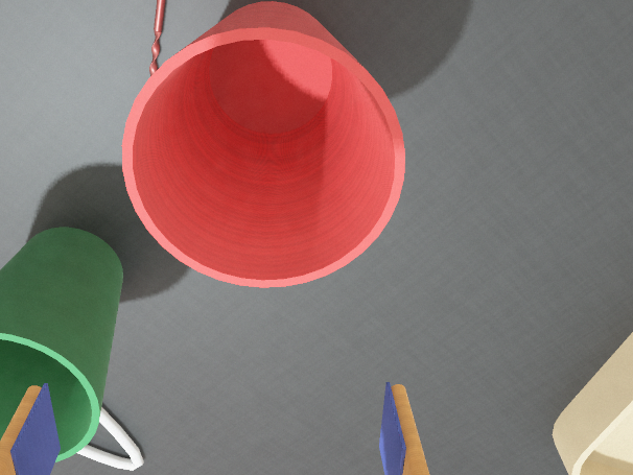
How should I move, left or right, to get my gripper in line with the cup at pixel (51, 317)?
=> left
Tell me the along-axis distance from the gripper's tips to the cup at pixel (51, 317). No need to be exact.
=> 11 centimeters
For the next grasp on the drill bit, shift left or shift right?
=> left
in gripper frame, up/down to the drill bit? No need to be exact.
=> 5 centimeters up
